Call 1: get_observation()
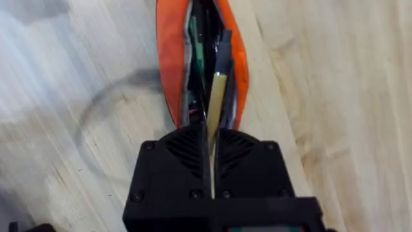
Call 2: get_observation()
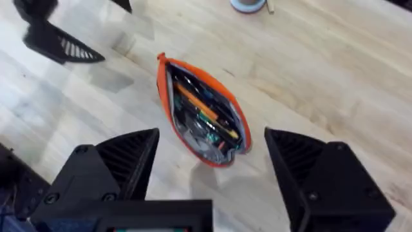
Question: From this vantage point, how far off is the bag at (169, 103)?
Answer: 37.4 centimetres

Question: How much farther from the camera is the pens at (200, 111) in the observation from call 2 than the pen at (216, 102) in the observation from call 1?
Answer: 24.1 centimetres

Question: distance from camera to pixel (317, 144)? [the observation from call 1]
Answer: 38.8 centimetres

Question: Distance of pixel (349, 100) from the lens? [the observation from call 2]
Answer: 45.6 centimetres

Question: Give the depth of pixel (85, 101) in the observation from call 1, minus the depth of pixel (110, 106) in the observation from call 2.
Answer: -17.6 centimetres

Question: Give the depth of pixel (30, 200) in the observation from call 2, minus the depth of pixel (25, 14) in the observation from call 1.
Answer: 16.4 centimetres

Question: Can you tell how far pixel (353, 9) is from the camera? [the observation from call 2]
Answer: 49.8 centimetres

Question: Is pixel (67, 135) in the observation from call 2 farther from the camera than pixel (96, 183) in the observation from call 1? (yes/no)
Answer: Yes

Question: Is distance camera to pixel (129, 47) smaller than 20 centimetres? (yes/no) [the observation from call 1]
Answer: No

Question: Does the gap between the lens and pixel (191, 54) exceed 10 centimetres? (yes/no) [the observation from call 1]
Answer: Yes

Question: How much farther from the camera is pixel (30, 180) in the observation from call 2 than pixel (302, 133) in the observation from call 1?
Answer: 7.2 centimetres

